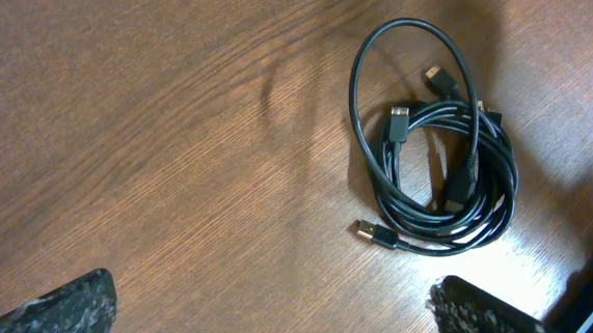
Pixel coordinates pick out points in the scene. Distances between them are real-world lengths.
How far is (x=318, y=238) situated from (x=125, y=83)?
0.628ft

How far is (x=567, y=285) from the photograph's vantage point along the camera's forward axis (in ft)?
1.031

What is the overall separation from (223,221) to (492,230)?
0.215 meters

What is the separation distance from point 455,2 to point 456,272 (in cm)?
25.4

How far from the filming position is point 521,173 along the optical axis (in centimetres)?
32.1

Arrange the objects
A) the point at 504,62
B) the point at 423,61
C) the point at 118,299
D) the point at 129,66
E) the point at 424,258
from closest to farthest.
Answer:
the point at 118,299 < the point at 129,66 < the point at 424,258 < the point at 423,61 < the point at 504,62

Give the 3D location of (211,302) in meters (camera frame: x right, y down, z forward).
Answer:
(-0.063, 0.100, 0.243)

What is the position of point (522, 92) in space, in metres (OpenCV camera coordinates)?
(0.220, -0.072, 0.335)

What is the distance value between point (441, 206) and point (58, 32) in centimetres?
33.9

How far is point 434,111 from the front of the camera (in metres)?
0.280

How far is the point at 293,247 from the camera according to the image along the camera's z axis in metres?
0.262

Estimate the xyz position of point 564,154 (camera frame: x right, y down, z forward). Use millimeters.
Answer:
(260, -12, 336)

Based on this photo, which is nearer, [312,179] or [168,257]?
[168,257]

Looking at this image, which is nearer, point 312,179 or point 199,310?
point 199,310

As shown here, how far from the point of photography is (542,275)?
31.0cm

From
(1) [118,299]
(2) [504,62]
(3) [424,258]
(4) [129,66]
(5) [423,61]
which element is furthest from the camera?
(2) [504,62]

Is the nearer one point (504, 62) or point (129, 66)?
point (129, 66)

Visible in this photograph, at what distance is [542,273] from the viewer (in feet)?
1.017

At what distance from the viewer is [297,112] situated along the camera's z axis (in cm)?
28.0

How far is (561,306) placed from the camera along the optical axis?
310mm

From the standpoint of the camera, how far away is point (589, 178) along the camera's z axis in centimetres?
33.8

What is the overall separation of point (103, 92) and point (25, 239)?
0.116 metres

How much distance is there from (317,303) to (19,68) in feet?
0.927
